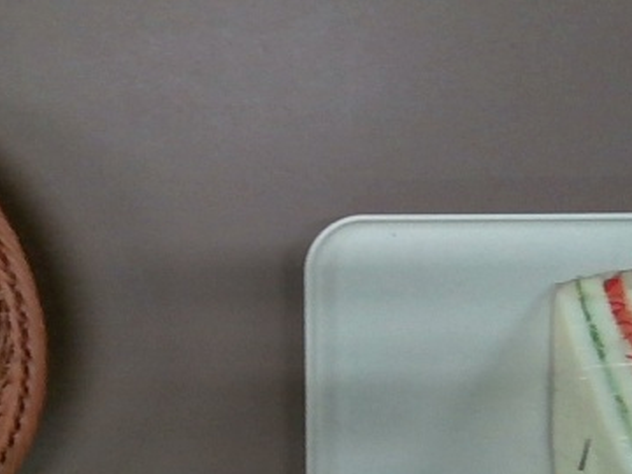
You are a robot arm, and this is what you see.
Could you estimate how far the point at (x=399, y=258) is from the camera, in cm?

41.2 centimeters

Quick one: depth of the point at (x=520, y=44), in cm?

39.8 centimeters

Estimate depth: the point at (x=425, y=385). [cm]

42.2 centimeters

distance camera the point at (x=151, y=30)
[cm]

39.9 centimeters

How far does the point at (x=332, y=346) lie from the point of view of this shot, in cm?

41.9 centimeters

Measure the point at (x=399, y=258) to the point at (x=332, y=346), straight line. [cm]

6.8 centimeters

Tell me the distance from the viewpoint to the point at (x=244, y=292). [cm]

41.8 centimeters

